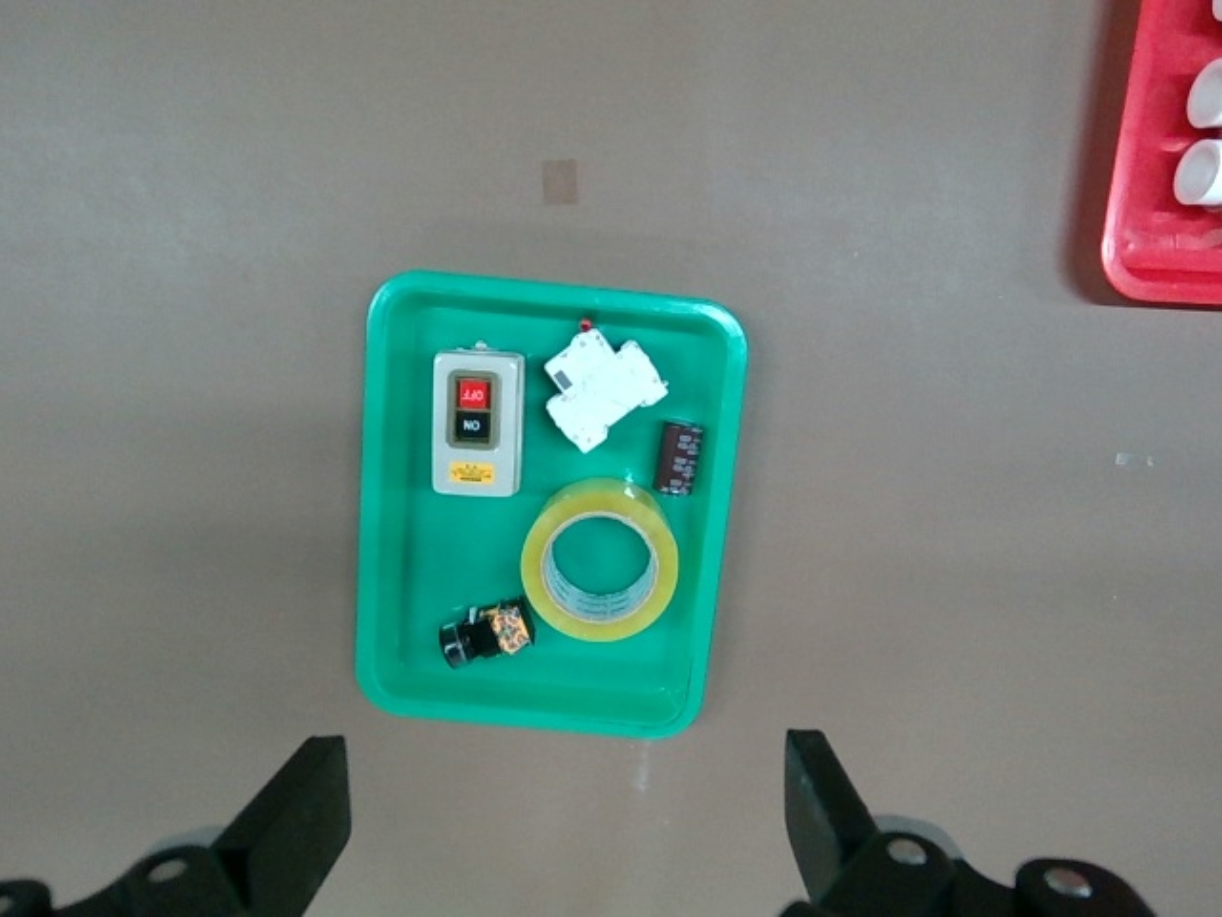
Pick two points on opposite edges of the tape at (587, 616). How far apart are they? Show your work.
Physical size ≈ 10.9 cm
Edge pixels: (522, 559), (678, 559)
Size in pixels = 678 − 522 = 156 px
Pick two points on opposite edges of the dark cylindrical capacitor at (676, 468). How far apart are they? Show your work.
Physical size ≈ 5.0 cm
Edge pixels: (672, 494), (684, 425)
Size in pixels = √((684 − 672)² + (494 − 425)²) = 70 px
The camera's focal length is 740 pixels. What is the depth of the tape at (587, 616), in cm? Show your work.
Depth = focal length × physical size / size in pixels = 740 × 10.9 / 156 = 51.7 cm
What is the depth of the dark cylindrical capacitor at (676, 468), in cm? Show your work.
Depth = focal length × physical size / size in pixels = 740 × 5.0 / 70 = 52.9 cm
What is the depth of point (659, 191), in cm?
51.6
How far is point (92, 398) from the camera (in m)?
0.544
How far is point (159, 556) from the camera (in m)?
0.568
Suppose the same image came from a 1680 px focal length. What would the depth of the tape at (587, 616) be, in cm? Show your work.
Depth = focal length × physical size / size in pixels = 1680 × 10.9 / 156 = 117.4 cm
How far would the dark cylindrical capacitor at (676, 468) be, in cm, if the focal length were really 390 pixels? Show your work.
Depth = focal length × physical size / size in pixels = 390 × 5.0 / 70 = 27.9 cm
